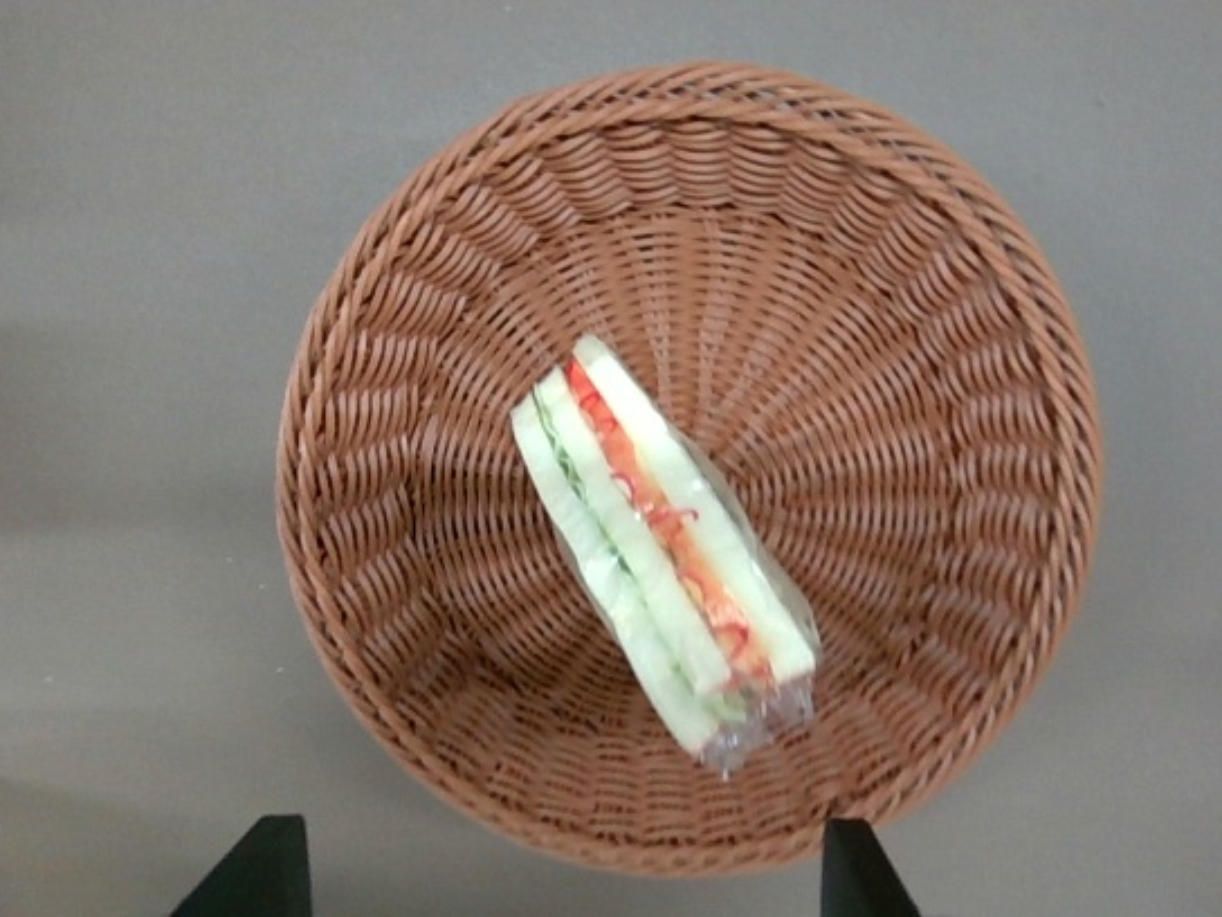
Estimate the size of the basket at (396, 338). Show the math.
True span ≈ 28.9 cm
Edges: (285, 561), (1090, 382)
Span in the image = √((1090 - 285)² + (561 - 382)²) = 825 px
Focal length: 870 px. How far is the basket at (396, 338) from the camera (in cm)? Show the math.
Distance from the camera = focal length × true span / span in the image = 870 × 28.9 / 825 = 30.5 cm
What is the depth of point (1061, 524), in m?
0.31
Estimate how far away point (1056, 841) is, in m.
0.40
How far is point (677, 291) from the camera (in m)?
0.33
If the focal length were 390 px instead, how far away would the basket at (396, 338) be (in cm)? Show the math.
Distance from the camera = focal length × true span / span in the image = 390 × 28.9 / 825 = 13.7 cm
